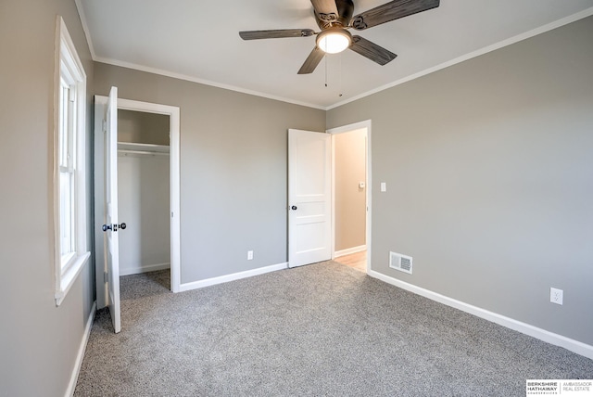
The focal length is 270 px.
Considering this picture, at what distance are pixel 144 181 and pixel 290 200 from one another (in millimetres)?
2095

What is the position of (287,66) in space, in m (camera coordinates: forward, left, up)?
(2.85, 0.09, 1.39)

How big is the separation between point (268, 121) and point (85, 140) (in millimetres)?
2103

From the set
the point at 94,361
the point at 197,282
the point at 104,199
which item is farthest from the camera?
the point at 197,282

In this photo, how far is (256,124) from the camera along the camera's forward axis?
12.0ft

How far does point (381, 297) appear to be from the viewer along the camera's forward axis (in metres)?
3.01

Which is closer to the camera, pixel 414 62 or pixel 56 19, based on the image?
pixel 56 19

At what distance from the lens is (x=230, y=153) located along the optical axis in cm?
345

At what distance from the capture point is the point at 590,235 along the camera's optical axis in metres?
1.97

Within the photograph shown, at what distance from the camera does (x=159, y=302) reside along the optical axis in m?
2.85

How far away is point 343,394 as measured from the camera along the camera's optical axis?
163 cm

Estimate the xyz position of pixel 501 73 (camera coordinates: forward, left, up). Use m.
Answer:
(2.38, -1.80, 1.09)

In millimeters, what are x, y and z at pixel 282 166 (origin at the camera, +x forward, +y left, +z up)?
(3918, 207, 461)

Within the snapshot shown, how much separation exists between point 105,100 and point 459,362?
149 inches

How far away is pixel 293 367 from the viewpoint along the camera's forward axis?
1861 mm

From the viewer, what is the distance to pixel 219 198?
339 cm

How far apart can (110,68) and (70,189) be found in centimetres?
142

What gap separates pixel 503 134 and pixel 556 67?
0.56 metres

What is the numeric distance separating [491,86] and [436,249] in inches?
64.9

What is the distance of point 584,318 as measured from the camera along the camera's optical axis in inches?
79.1

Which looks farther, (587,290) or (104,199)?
(104,199)

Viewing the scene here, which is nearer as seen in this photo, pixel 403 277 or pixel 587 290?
pixel 587 290

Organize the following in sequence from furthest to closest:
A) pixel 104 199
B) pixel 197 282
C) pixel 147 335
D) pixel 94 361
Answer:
pixel 197 282, pixel 104 199, pixel 147 335, pixel 94 361
